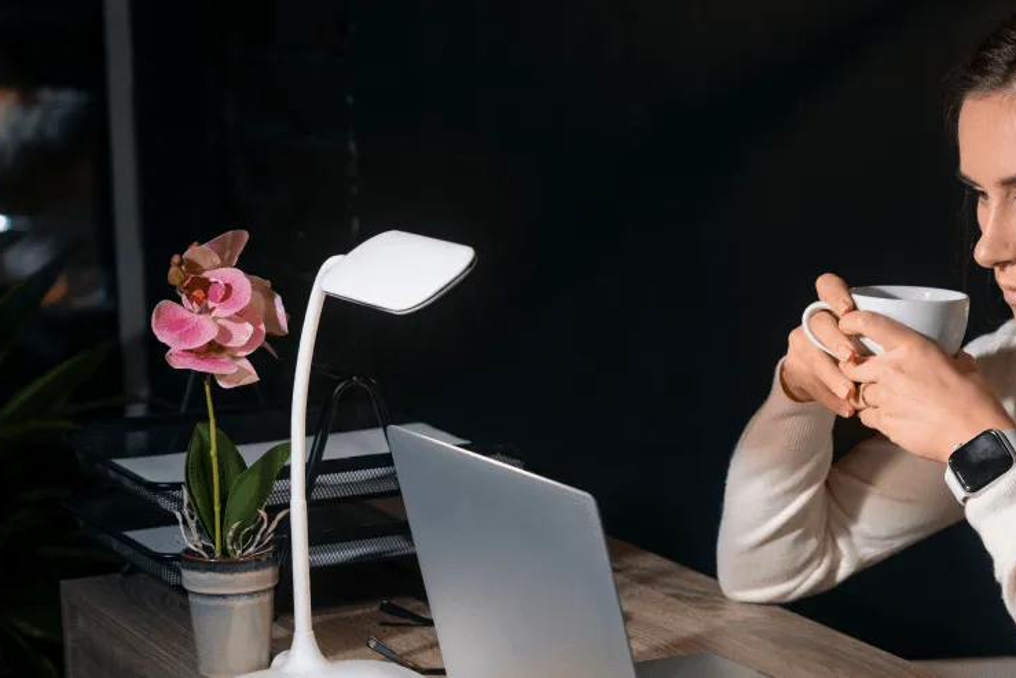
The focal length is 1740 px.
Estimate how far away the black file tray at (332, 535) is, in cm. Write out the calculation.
Edge pixels: (82, 531), (413, 546)
Actual span ≈ 34.9 cm
Span in the image = √((413 - 82)² + (546 - 531)²) = 331 px
Distance = focal length · actual span / span in the image = 1740 · 34.9 / 331 = 183.5 cm
